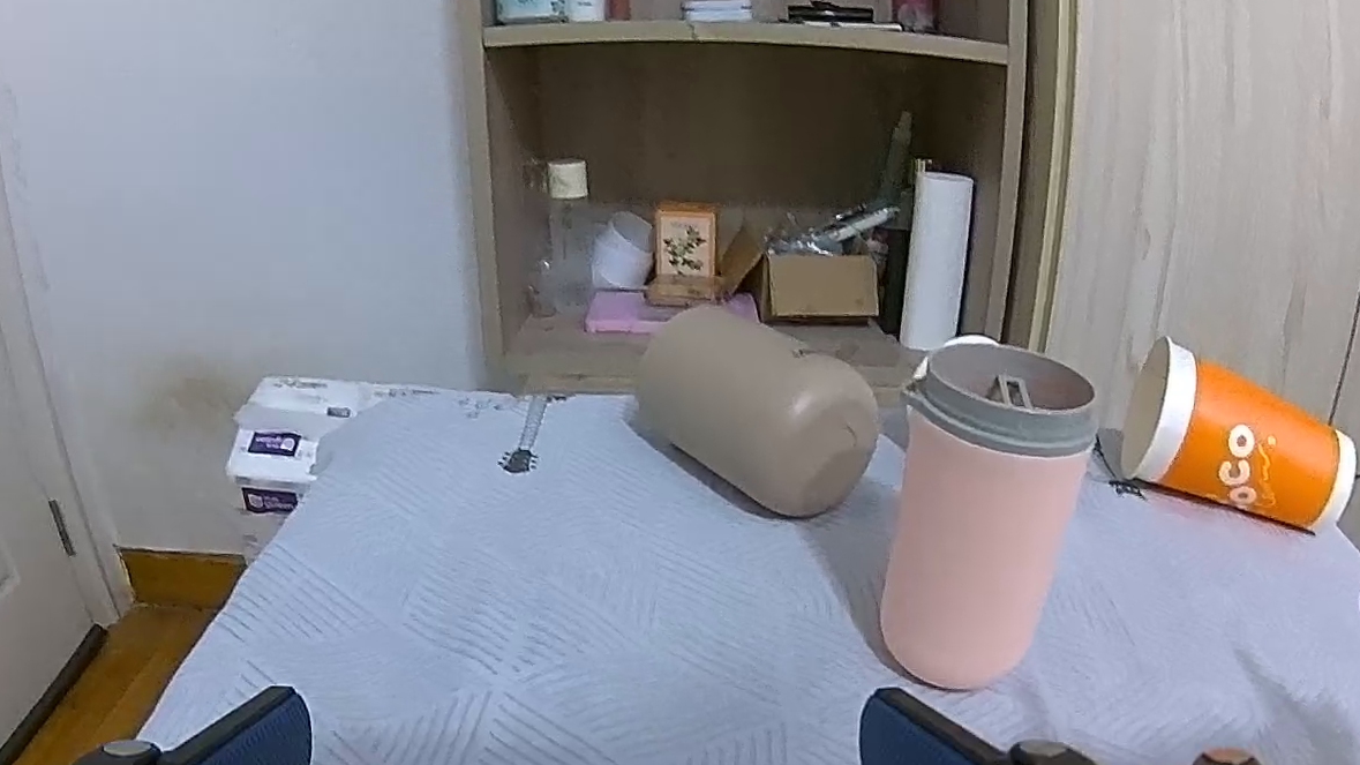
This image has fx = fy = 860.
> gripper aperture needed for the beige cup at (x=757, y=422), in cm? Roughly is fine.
7 centimeters
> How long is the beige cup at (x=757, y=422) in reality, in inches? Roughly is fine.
5 inches
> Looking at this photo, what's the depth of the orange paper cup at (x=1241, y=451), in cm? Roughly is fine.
35 centimeters
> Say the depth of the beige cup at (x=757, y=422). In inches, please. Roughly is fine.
14 inches
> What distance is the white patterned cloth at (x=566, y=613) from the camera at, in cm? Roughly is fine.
34 centimeters
